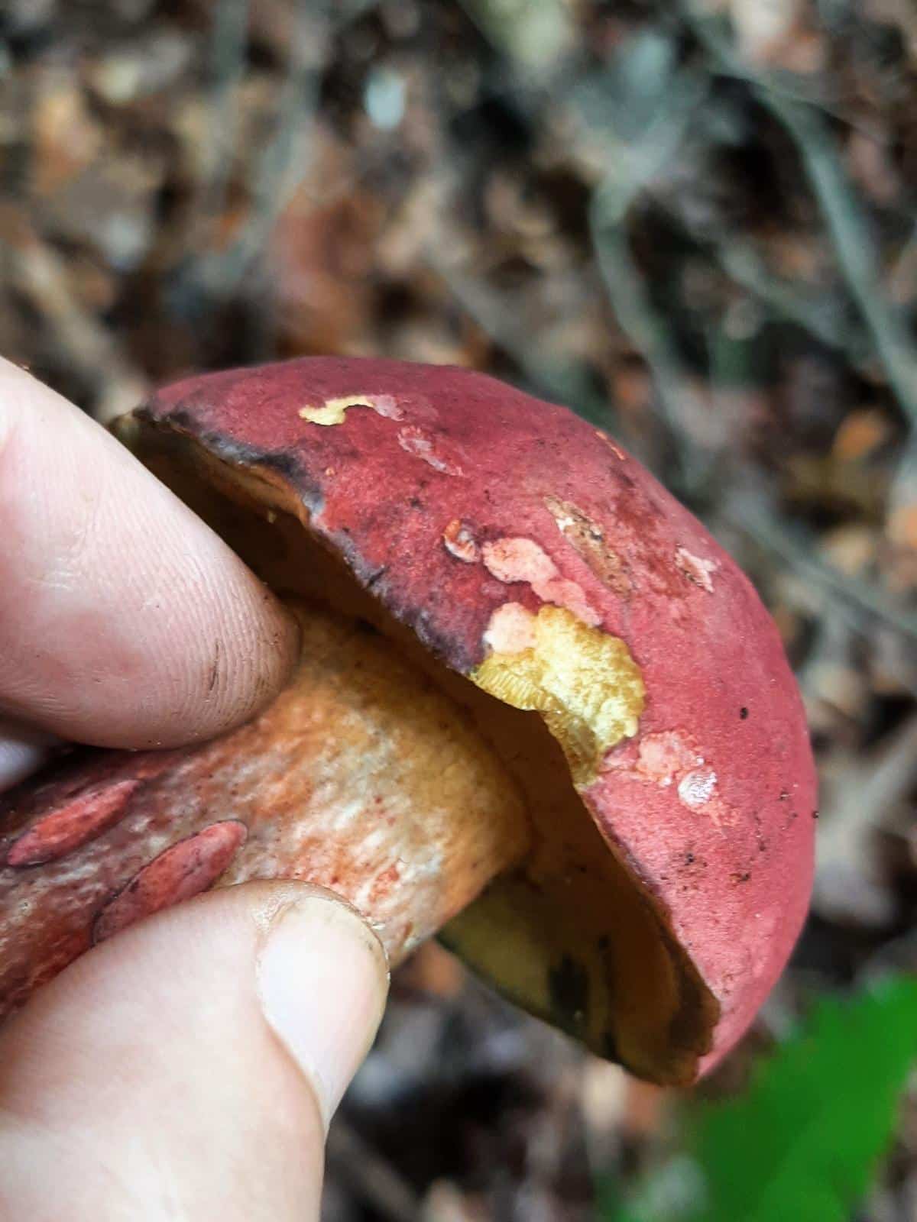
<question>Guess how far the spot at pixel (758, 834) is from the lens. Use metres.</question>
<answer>0.092 metres</answer>
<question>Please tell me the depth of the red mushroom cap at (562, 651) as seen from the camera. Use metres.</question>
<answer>0.086 metres</answer>
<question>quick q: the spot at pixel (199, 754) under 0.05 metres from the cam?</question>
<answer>No</answer>
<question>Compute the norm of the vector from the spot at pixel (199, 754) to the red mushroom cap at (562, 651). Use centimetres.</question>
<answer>2.9 centimetres</answer>
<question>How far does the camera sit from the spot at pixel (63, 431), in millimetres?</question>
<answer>96 millimetres</answer>
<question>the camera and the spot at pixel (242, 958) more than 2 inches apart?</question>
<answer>Yes</answer>
